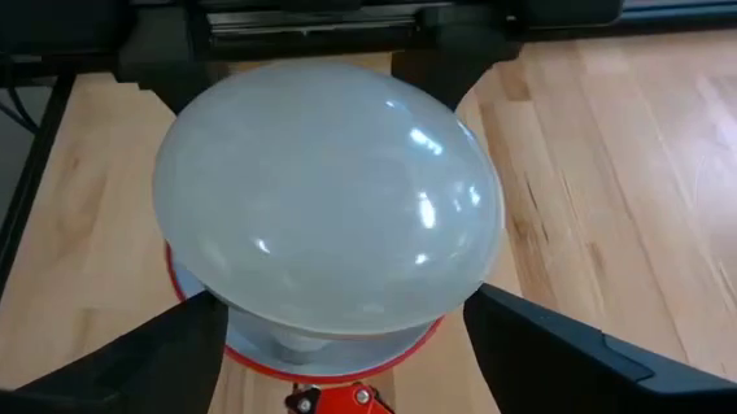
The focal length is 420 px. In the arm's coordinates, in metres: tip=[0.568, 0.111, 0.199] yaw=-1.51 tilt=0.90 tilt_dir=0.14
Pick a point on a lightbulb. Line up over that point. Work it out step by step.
Lightbulb: at (327, 195)
Going straight down, the gripper lands at: (360, 306)
Gap right in the picture ≈ -0.005 m
Gap up in the picture ≈ 0.011 m
Picture right, in the arm's axes = (cos(yaw), sin(yaw)) = (cos(-1.51), sin(-1.51)) = (0.061, -0.998)
Picture up, in the arm's axes = (-sin(yaw), cos(yaw)) = (0.998, 0.061)
Move = gap right * picture right + gap up * picture up = -0.005 * (0.061, -0.998) + 0.011 * (0.998, 0.061) = (0.011, 0.006) m
Goal = tip + move = (0.568, 0.111) + (0.011, 0.006) = (0.579, 0.117) m
Length of the move = sqrt(0.011^2 + 0.006^2) = 0.013 m
Lined up to begin with (within 0.02 m)? 0.013 < 0.02, so yes
